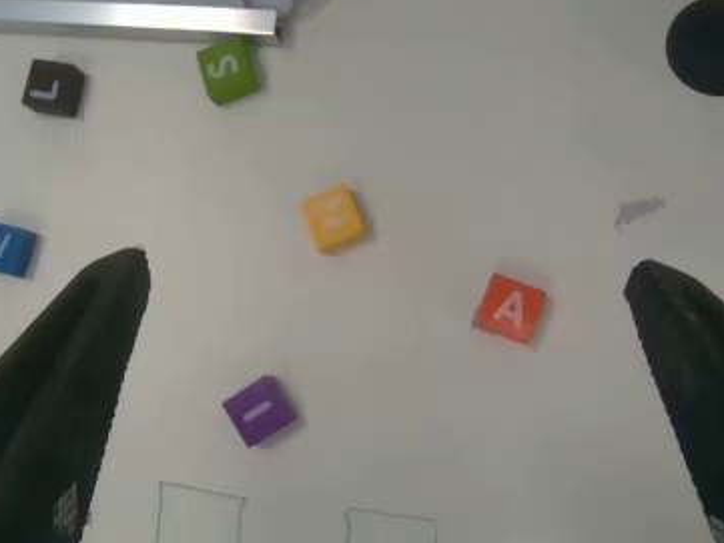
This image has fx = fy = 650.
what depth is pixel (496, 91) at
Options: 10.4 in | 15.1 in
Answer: 15.1 in
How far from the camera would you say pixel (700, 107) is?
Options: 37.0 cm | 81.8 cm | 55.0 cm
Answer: 37.0 cm
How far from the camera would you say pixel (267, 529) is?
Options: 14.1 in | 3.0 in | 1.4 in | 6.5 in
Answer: 14.1 in
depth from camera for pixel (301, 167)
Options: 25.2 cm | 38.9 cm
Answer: 38.9 cm
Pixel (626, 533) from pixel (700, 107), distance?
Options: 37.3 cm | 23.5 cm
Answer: 23.5 cm
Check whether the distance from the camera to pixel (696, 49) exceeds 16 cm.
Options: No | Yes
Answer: Yes
